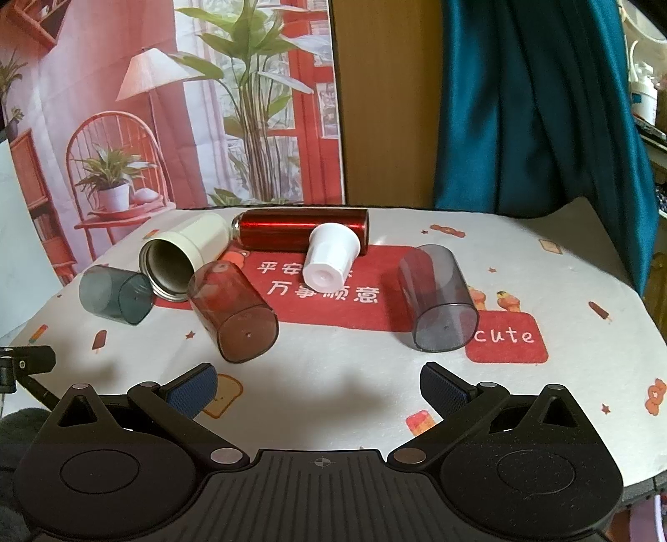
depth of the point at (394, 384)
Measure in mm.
~252 millimeters
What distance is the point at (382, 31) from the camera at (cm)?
~43.9 centimeters
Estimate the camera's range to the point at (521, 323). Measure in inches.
~11.3 inches
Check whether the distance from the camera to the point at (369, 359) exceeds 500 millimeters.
no
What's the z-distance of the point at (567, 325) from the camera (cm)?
~27.2 centimeters
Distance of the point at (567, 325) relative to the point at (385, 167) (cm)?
~49.6 centimeters
